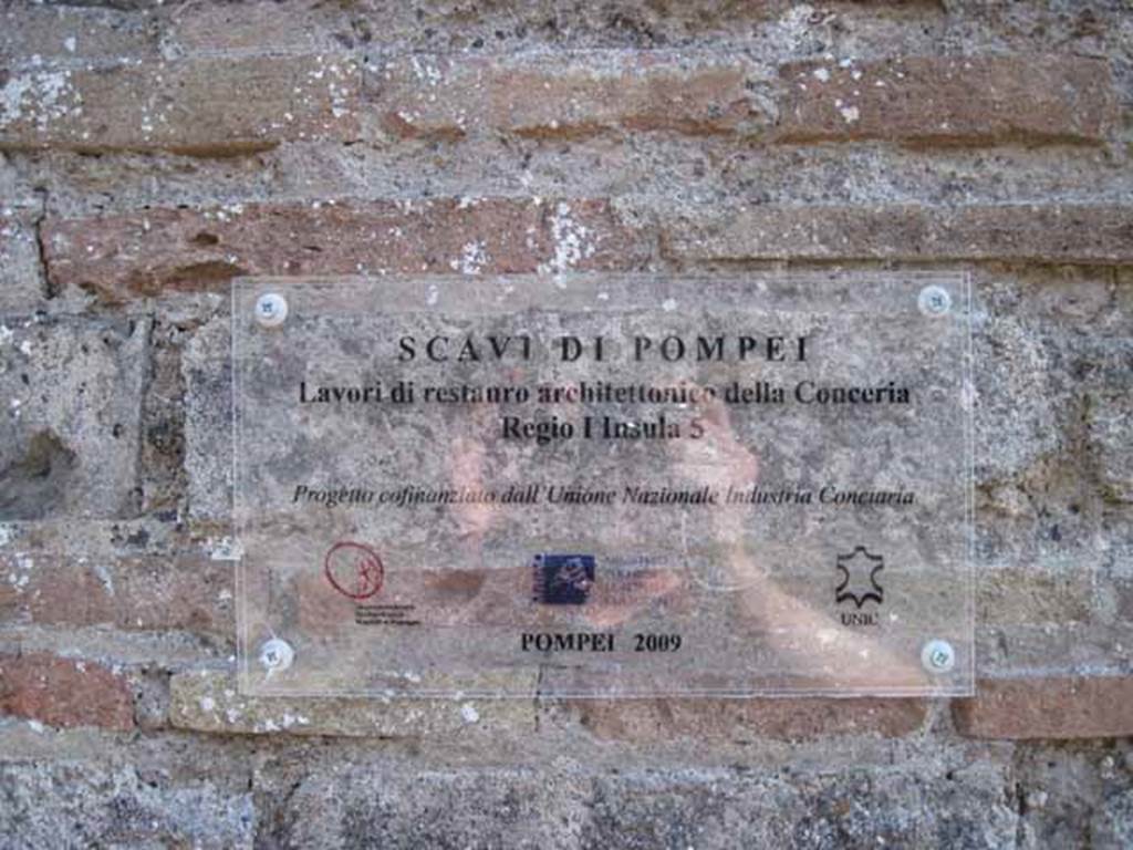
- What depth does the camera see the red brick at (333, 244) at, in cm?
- 91.7 centimetres
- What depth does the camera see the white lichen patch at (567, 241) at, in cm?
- 91.5 centimetres
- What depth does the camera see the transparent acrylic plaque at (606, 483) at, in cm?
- 91.1 centimetres
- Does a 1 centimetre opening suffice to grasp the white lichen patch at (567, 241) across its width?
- no
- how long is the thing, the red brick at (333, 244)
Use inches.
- 11.0 inches
